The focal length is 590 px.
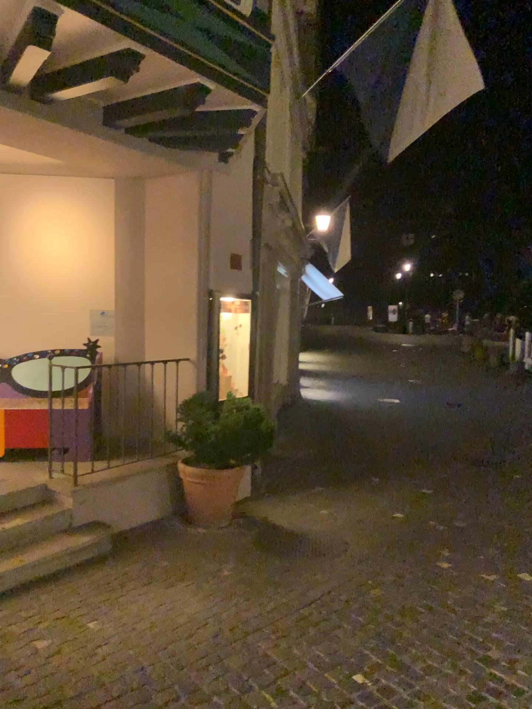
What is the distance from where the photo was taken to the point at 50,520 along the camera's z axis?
4066 millimetres

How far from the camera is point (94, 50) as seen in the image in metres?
3.13

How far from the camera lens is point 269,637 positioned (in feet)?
10.0

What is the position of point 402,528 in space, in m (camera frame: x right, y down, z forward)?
(1.10, 1.47, 4.77)

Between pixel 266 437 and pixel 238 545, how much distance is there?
87cm

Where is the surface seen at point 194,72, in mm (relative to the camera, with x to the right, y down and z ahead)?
(-425, -1647, 3543)

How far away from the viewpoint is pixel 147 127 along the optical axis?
13.4ft

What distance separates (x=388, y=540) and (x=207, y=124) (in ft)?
11.0

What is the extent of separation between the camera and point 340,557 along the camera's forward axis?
13.7 feet

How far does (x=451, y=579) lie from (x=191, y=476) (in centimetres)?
202

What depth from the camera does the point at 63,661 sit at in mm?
2760

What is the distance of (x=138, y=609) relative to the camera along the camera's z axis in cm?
329

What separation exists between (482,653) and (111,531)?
257 centimetres

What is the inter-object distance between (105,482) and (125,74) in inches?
112

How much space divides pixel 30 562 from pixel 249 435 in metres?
1.78

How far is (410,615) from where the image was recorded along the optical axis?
11.0 ft

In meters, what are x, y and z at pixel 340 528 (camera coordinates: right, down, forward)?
(0.61, 1.46, 4.72)

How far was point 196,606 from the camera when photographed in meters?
3.36
